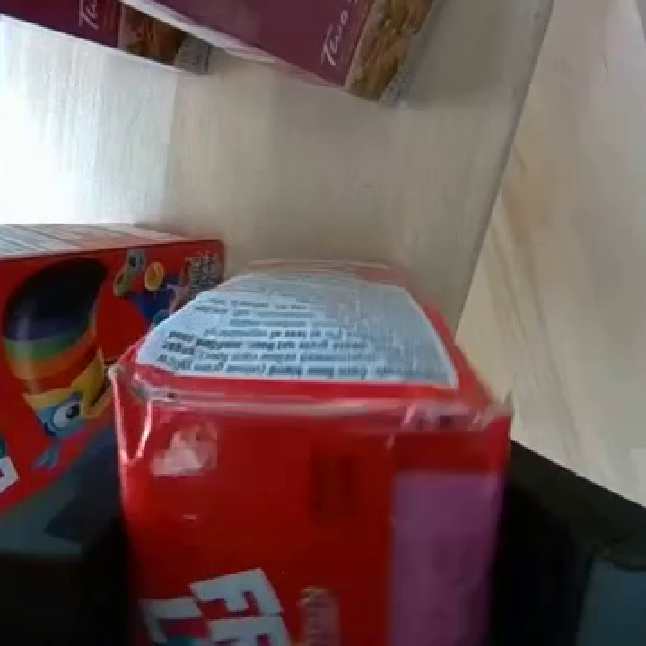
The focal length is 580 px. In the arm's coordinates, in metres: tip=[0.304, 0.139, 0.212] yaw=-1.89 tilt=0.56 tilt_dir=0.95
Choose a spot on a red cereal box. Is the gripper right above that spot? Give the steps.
Red cereal box: pixel (314, 424)
Spot straight below the gripper: (502, 296)
Gap right in the picture ≈ 0.021 m, after correcting for the viewing angle (in raw pixels, the point is left of the landing spot)
Gap up in the picture ≈ 0.019 m, after correcting for the viewing angle (in raw pixels, the point is below the landing spot)
Picture right, in the arm's axes = (cos(yaw), sin(yaw)) = (cos(-1.89), sin(-1.89)) = (-0.314, -0.949)
Picture up, in the arm's axes = (-sin(yaw), cos(yaw)) = (0.949, -0.314)
Move = gap right × picture right + gap up × picture up = 0.021 × (-0.314, -0.949) + 0.019 × (0.949, -0.314) = (0.011, -0.026) m
Goal = tip + move = (0.304, 0.139) + (0.011, -0.026) = (0.315, 0.113) m
Length of the move = √(0.011² + (-0.026)²) = 0.028 m
Lined up (within 0.02 m)? 0.028 ≥ 0.02, so no
